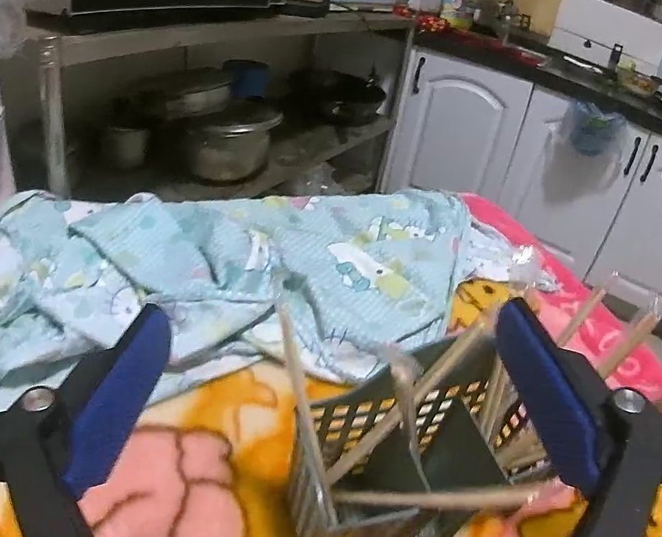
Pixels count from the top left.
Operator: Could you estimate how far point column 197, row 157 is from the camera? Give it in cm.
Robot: The camera is 84 cm from point column 197, row 157.
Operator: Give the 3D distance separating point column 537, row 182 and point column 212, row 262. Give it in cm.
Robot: About 121 cm.
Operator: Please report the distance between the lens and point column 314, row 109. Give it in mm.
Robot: I'd estimate 1276 mm.
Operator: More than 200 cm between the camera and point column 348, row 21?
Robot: No
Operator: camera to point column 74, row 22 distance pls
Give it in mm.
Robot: 434 mm from the camera.
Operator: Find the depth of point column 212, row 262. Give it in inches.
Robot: It's about 16 in away.
